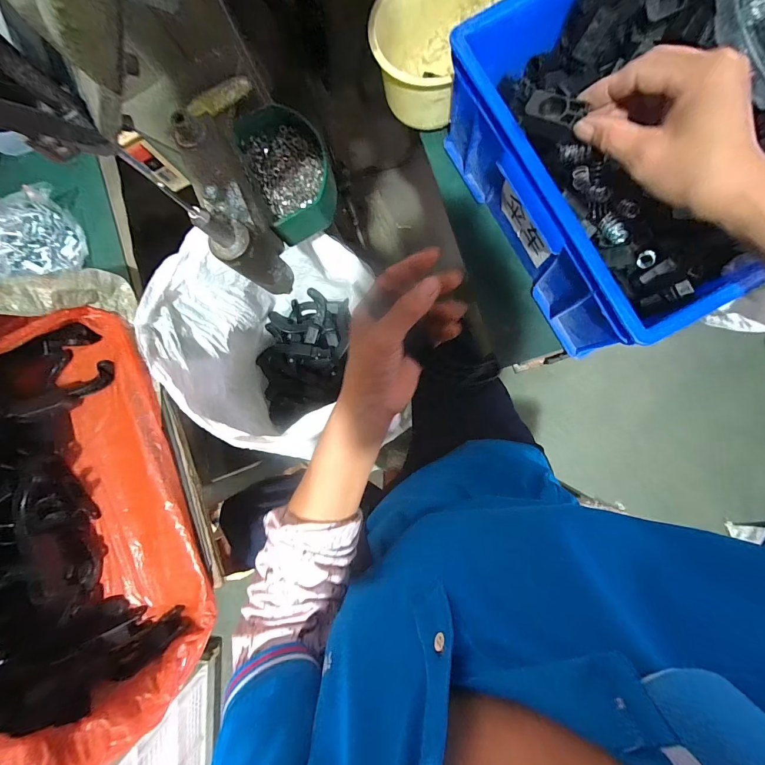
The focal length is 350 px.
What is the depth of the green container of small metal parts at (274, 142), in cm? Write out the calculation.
Endpoints: (266, 105), (320, 234)
Actual span ≈ 15.9 cm
Span in pixels = √((320 − 266)² + (234 − 105)²) = 140 px
Distance from the camera = focal length × actual span / span in pixels = 350 × 15.9 / 140 = 39.8 cm
